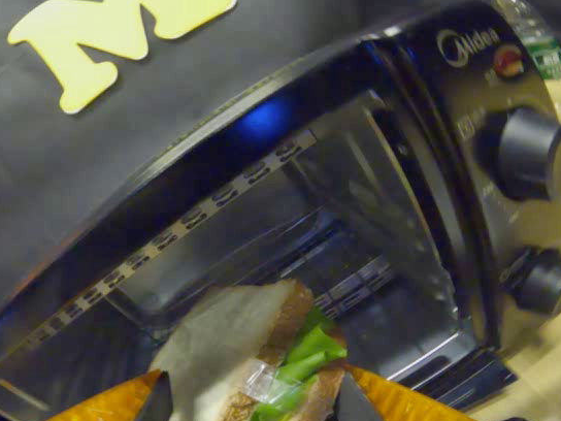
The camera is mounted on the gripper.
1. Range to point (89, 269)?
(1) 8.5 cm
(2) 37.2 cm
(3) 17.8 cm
(1) 8.5 cm
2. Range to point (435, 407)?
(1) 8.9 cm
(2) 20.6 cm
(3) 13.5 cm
(1) 8.9 cm
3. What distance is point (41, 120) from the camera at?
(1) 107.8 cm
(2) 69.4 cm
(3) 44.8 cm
(3) 44.8 cm
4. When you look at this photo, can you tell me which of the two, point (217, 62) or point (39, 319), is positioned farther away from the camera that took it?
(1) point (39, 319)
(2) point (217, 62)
(2) point (217, 62)
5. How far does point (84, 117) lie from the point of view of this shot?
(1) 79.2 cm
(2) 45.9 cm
(2) 45.9 cm
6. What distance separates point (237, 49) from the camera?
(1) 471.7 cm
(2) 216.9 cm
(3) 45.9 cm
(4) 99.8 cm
(3) 45.9 cm
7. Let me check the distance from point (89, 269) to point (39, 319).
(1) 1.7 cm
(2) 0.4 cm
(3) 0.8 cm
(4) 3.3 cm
(4) 3.3 cm
